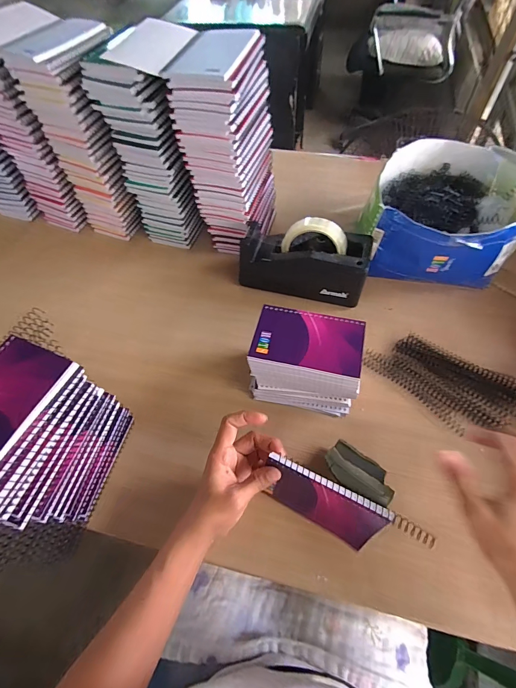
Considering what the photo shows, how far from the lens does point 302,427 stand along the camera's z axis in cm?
44.9

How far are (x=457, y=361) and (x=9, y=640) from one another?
1.807 metres

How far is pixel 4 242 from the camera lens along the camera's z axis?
708mm

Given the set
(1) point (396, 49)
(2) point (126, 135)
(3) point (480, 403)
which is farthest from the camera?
(1) point (396, 49)

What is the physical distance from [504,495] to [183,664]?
45.4 cm

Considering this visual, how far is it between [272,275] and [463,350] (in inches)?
12.75

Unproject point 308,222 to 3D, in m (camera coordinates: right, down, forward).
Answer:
(0.074, -0.177, 0.489)

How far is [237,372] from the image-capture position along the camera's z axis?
50.4 centimetres

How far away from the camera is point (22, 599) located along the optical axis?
129.2cm

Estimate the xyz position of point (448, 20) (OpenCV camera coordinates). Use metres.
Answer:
(1.077, -1.831, 1.902)

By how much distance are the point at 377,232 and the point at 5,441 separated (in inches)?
20.20

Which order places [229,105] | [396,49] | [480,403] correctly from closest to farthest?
1. [229,105]
2. [480,403]
3. [396,49]

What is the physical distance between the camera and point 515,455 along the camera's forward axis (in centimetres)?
29.5

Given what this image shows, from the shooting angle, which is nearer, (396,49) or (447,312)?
(447,312)

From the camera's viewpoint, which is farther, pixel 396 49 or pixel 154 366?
pixel 396 49

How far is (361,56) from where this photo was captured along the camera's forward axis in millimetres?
2127

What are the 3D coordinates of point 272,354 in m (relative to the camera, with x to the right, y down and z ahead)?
(0.017, 0.012, 0.394)

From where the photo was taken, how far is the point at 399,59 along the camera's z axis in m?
2.056

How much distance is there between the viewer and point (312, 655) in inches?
17.18

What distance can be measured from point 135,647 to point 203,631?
0.195 meters

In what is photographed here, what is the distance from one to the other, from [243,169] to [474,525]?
501 mm

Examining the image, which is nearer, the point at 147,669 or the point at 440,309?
the point at 147,669

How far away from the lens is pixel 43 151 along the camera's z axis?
57.5 centimetres
